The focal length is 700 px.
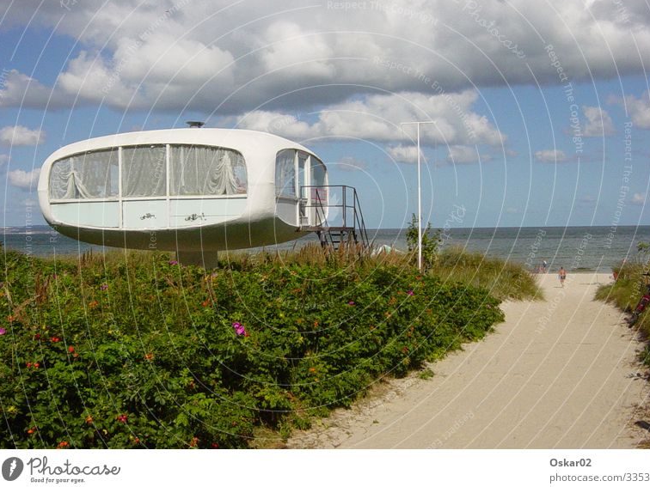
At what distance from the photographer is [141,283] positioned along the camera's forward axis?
985cm

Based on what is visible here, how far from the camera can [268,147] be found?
14.7 meters

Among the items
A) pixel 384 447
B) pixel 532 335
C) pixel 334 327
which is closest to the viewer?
pixel 384 447

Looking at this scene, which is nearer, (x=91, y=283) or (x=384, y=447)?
(x=384, y=447)

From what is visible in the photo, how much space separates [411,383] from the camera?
9.67m

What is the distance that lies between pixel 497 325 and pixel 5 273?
9.02 m

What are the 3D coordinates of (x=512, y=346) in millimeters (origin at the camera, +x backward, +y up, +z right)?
(-12011, -1769, 3222)

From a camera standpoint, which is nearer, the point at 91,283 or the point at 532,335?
the point at 91,283

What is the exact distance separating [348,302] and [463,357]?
8.95 feet

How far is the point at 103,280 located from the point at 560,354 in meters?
7.21

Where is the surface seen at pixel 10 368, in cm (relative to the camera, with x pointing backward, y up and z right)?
(-565, -100, -252)

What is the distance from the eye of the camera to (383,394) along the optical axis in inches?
356

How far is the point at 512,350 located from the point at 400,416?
4163 mm

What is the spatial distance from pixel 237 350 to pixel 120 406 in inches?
62.3

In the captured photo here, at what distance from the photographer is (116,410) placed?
5.67 m

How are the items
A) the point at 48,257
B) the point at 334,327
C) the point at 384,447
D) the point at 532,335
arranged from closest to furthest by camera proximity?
1. the point at 384,447
2. the point at 334,327
3. the point at 532,335
4. the point at 48,257

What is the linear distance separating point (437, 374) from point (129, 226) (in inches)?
309

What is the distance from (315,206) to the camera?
1753 centimetres

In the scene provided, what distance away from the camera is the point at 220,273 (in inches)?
401

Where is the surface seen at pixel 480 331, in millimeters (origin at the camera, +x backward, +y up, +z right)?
(-12794, -1602, 2835)

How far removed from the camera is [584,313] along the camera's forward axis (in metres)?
16.3

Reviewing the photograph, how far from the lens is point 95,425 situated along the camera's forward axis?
18.1ft
